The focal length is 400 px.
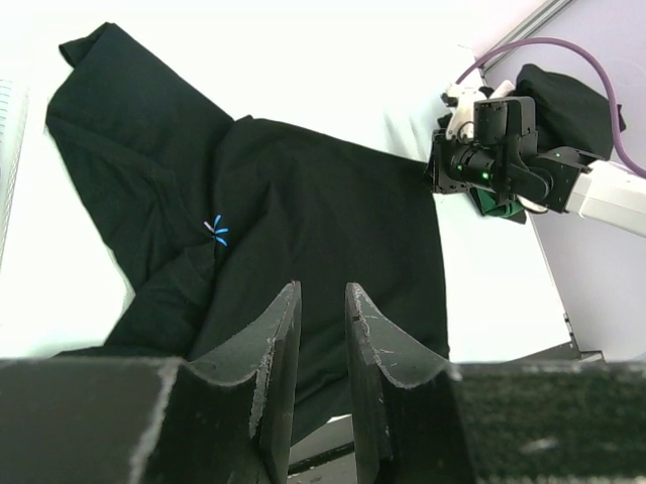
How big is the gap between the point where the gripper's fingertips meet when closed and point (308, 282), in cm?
37.9

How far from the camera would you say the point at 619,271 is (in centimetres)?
76.8

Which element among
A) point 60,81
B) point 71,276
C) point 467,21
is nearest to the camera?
point 71,276

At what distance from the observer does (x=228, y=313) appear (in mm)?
443

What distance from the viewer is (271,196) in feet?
1.740

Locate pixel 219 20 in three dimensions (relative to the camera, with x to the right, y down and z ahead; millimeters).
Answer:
(-163, -342, 596)

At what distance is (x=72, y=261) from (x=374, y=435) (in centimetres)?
43.7

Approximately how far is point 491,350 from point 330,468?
0.352 meters

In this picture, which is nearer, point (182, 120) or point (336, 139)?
point (182, 120)

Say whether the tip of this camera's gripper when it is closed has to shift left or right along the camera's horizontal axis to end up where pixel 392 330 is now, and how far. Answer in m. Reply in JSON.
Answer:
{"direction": "right", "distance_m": 0.018}

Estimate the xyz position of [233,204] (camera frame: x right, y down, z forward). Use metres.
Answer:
(-0.119, -0.053, 0.507)

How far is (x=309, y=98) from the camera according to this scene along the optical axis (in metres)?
0.639

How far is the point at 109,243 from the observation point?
43.3cm

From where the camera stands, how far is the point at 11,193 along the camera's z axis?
15.85 inches

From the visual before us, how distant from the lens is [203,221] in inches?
19.03

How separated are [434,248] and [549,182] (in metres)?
0.232

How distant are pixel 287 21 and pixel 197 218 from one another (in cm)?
40.5

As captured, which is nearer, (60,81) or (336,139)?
(60,81)

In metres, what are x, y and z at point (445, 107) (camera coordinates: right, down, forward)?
(0.249, -0.288, 0.820)

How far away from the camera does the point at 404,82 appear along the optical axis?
778 millimetres

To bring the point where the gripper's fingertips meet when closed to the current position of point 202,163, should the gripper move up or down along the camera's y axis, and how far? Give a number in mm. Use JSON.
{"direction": "up", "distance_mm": 122}

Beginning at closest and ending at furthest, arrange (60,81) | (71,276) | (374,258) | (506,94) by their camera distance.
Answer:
1. (71,276)
2. (60,81)
3. (374,258)
4. (506,94)

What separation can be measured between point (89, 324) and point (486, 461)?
45.6 centimetres

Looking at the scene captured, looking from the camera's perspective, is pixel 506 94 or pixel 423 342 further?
pixel 506 94

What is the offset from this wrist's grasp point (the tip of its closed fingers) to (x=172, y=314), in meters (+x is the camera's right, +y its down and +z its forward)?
(-0.166, 0.057, 0.277)

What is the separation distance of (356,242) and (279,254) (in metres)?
0.133

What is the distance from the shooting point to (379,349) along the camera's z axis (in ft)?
0.283
